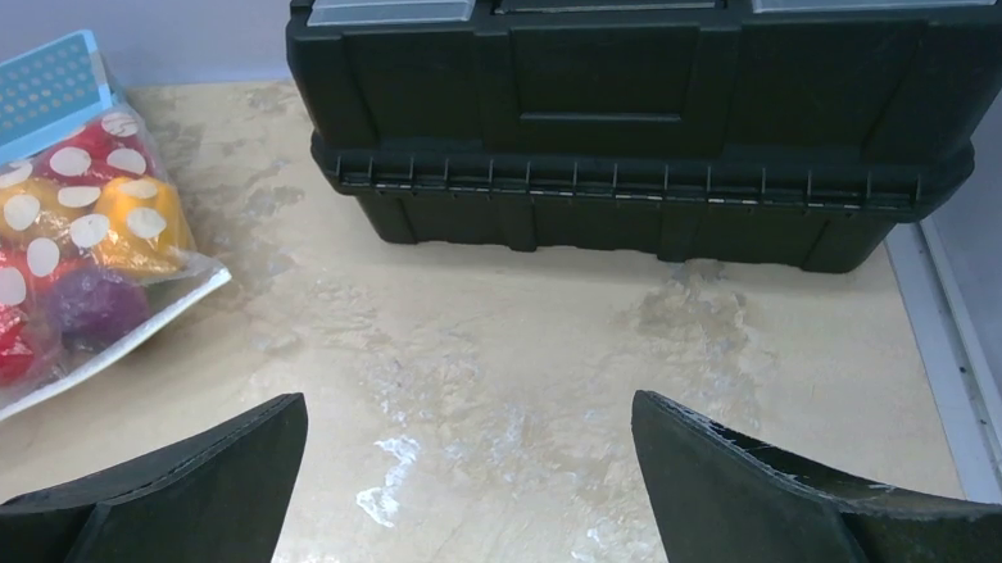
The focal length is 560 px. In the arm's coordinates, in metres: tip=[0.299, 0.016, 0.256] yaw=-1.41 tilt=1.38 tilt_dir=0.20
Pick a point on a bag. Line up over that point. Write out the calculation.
Bag: at (36, 255)
Going straight down, the gripper lands at: (539, 554)
Error right in the picture ≈ -0.359 m
Error up in the picture ≈ 0.198 m
Picture right, in the arm's axes = (cos(yaw), sin(yaw)) = (cos(-1.41), sin(-1.41)) = (0.160, -0.987)
Picture up, in the arm's axes = (-sin(yaw), cos(yaw)) = (0.987, 0.160)
Move = error right × picture right + error up × picture up = -0.359 × (0.160, -0.987) + 0.198 × (0.987, 0.160) = (0.138, 0.386) m
New position = tip + move = (0.299, 0.016) + (0.138, 0.386) = (0.437, 0.402) m
Length of the move = √(0.138² + 0.386²) = 0.410 m
Already lined up (within 0.02 m)? 0.410 ≥ 0.02, so no
